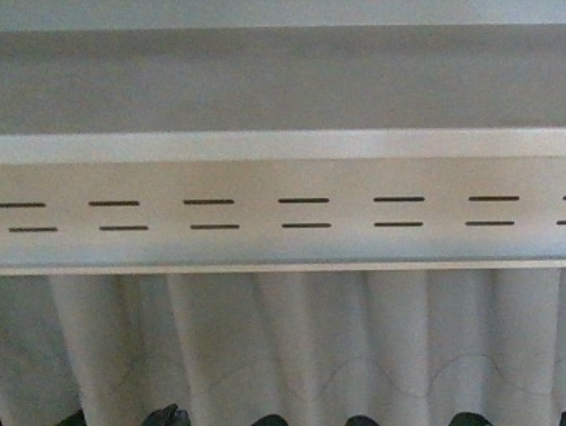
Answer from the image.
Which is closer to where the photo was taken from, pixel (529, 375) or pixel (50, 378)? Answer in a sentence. Pixel (529, 375) is closer.
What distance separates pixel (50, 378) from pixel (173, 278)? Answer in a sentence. The distance is about 28.9 cm.
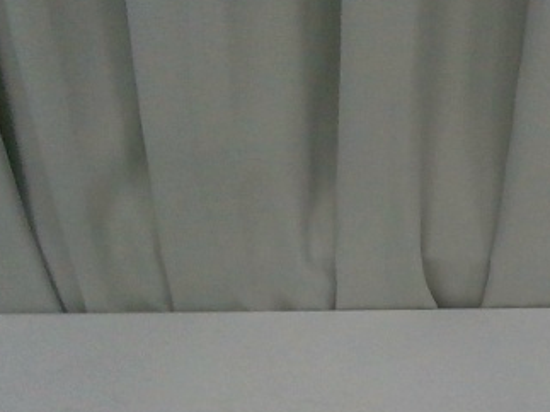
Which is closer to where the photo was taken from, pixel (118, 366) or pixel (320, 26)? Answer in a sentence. Pixel (320, 26) is closer.
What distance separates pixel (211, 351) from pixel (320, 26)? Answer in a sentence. The distance is about 27.4 cm.
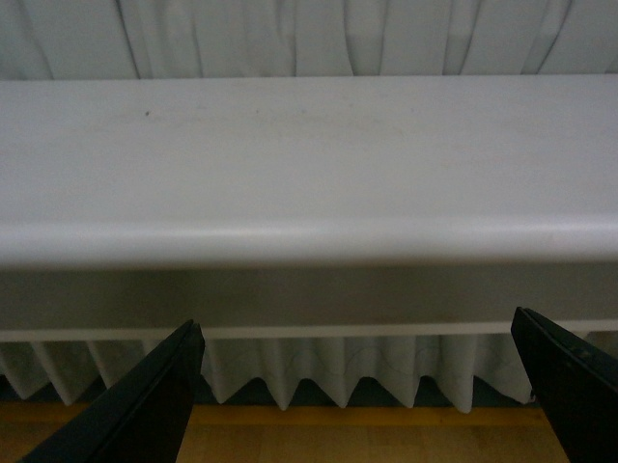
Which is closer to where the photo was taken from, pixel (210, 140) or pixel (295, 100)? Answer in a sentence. Pixel (210, 140) is closer.
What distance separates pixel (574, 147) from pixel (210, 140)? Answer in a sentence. The distance is about 35.7 cm.
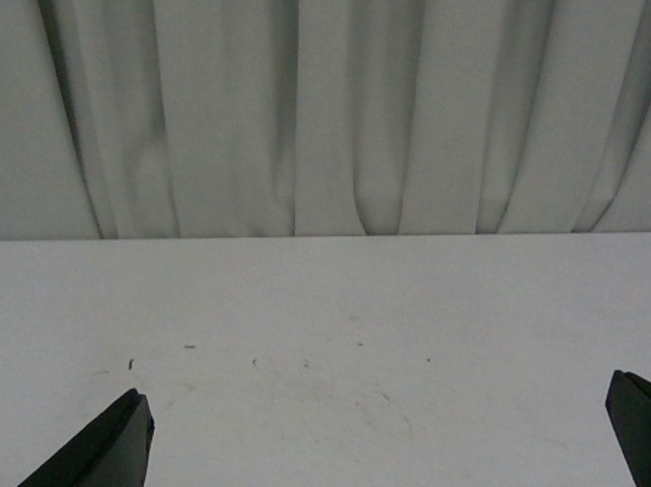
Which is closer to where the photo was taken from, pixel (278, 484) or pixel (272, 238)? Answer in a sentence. Pixel (278, 484) is closer.
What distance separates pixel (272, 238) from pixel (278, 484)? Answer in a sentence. The distance is about 33.6 cm.
